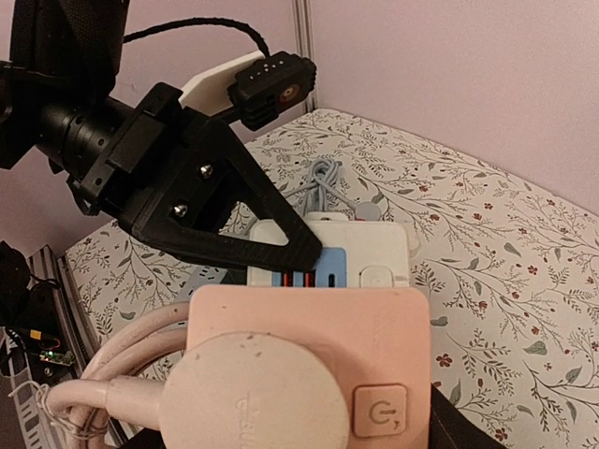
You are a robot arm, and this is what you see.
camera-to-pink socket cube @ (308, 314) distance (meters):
0.07
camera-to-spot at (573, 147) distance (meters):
0.41
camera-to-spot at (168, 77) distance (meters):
0.55
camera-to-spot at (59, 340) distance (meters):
0.32
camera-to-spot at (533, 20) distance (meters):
0.35
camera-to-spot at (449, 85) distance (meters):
0.55
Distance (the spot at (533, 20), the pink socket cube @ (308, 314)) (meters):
0.59
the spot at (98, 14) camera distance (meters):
0.12
